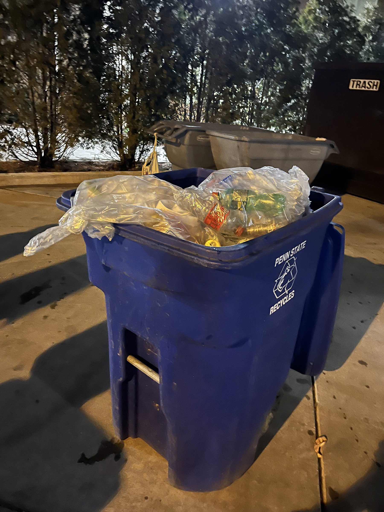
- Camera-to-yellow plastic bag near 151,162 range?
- 12.4 ft
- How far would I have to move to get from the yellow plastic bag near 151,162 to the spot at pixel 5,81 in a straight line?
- 7.4 ft
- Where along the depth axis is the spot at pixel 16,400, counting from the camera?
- 7.0 ft
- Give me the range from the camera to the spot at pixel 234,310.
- 4.6 ft
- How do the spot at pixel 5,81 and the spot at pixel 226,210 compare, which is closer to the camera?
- The spot at pixel 226,210
